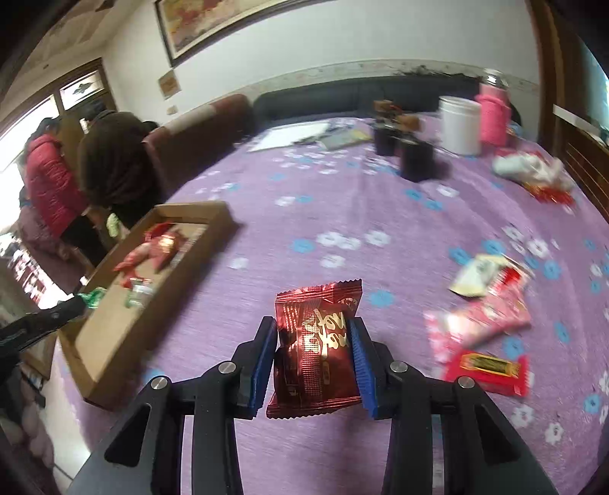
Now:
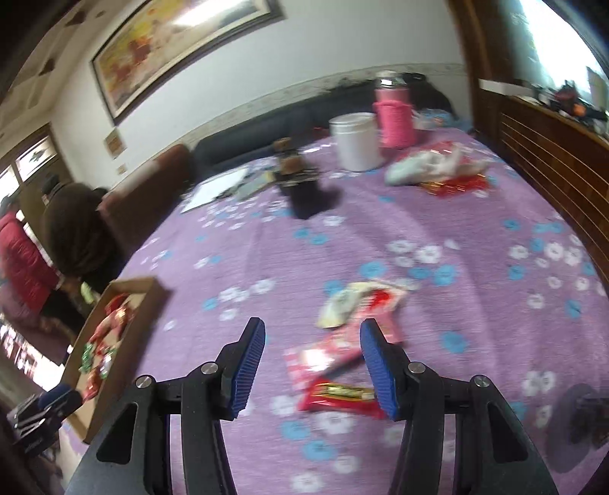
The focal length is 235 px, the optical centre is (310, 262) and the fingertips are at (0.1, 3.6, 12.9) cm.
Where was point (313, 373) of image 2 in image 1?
[458, 342]
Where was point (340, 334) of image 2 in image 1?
[488, 303]
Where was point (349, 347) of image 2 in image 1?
[497, 319]
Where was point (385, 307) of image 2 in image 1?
[518, 285]
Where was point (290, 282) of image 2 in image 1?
[409, 240]
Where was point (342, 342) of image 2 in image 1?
[492, 311]
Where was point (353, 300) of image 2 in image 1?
[491, 271]
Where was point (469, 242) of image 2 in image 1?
[566, 248]
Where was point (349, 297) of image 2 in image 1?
[488, 267]
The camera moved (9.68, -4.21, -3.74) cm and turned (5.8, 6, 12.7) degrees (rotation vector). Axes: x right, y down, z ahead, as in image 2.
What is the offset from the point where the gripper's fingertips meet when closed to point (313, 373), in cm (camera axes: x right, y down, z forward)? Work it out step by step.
Same point in image 1: (458, 342)
Lens distortion: too large to triangulate
Depth ≈ 17.1 cm
Right of the camera ≈ 0.2 cm
Down from the camera ≈ 8.8 cm
Offset = (right, down, depth) − fingertips = (0.2, 8.8, 17.1) − (0.1, 3.6, 12.9) = (0.1, 5.2, 4.2) cm
Is that point where the fingertips would close? no
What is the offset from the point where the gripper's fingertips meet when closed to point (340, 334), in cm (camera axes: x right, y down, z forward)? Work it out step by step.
Same point in image 1: (488, 303)
Lens distortion: too large to triangulate
Depth ≈ 18.2 cm
Right of the camera ≈ 2.4 cm
Down from the camera ≈ 5.9 cm
Offset = (right, down, depth) − fingertips = (2.4, 5.9, 18.2) − (0.1, 3.6, 12.9) = (2.3, 2.3, 5.3) cm
Is that point where the fingertips would close? no
